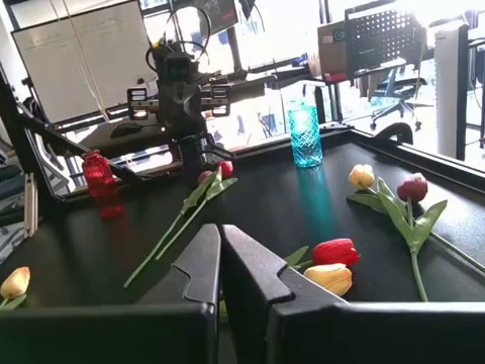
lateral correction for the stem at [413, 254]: right
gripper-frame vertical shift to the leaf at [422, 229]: down: 118 millimetres
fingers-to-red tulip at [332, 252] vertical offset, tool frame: down: 134 millimetres
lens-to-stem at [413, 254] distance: 337 millimetres
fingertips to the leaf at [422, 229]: 345 millimetres
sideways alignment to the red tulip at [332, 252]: right: 134 millimetres
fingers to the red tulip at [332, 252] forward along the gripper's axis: 199 millimetres
